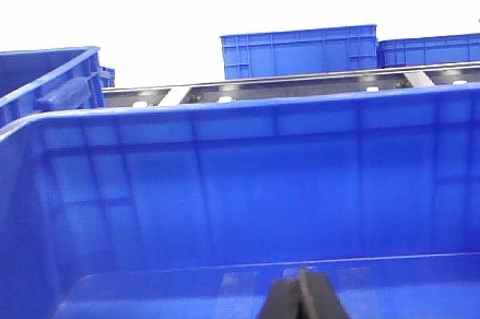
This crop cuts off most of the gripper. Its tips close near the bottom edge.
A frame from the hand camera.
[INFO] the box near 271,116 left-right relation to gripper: left
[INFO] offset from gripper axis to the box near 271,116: left: 2.0 centimeters / down: 4.4 centimeters
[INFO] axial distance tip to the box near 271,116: 33.7 centimeters
